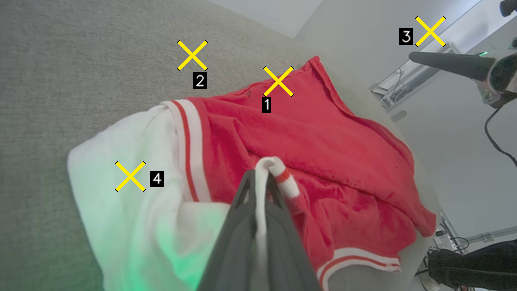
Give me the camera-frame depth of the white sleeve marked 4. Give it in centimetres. 10.6
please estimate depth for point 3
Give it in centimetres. 95.2
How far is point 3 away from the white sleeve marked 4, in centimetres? 135.4
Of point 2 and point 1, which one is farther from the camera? point 1
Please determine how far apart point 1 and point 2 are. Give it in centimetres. 10.6
